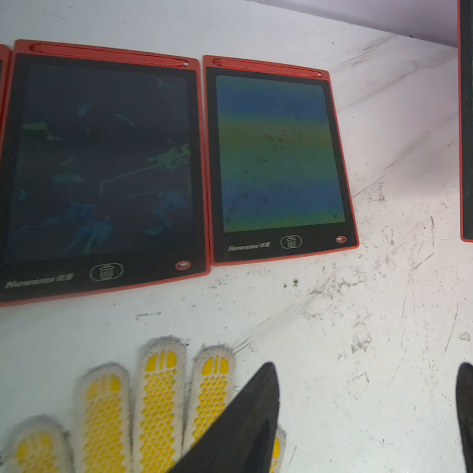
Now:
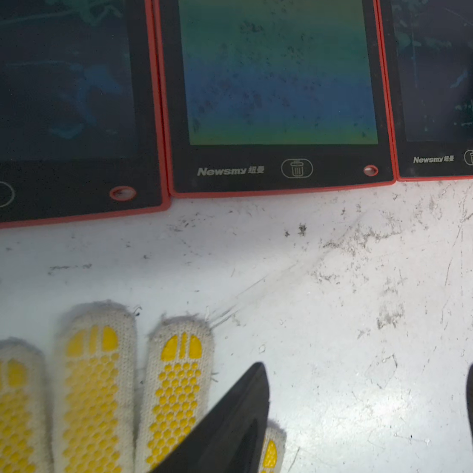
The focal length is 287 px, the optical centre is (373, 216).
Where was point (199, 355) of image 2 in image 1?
[226, 371]
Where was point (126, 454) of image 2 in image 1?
[178, 441]
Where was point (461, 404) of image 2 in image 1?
[424, 413]
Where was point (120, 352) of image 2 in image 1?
[177, 369]
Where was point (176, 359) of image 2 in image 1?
[211, 374]
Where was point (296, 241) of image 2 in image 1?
[291, 291]
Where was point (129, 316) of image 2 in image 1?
[182, 345]
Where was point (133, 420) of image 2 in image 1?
[183, 416]
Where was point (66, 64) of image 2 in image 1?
[156, 193]
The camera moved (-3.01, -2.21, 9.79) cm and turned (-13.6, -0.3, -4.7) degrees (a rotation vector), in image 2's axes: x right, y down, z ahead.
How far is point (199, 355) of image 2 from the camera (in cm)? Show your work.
Same point in image 1: (226, 371)
Lens distortion: small, but non-square pixels can throw off triangulation
Estimated depth ≈ 15.9 cm
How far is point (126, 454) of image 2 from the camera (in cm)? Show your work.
Same point in image 1: (178, 441)
Lens distortion: small, but non-square pixels can throw off triangulation
Estimated depth ≈ 14.4 cm
